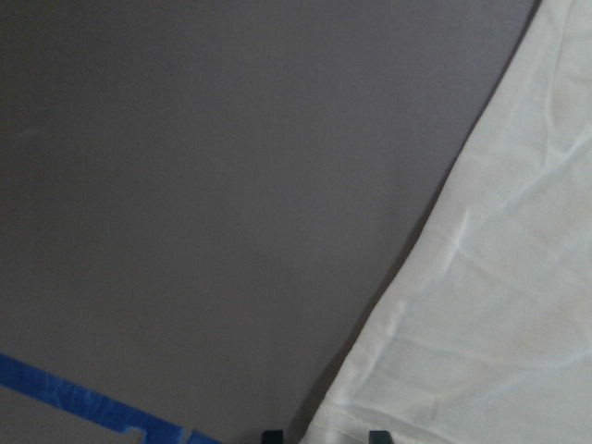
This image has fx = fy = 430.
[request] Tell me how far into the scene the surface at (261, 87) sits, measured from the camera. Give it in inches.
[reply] 6.0
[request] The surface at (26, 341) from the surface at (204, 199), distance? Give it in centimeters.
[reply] 7.8
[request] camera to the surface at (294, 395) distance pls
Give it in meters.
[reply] 0.157
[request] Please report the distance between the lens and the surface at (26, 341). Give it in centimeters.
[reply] 14.7
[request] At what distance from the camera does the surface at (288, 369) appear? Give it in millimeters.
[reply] 157
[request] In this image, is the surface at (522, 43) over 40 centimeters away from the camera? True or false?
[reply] false
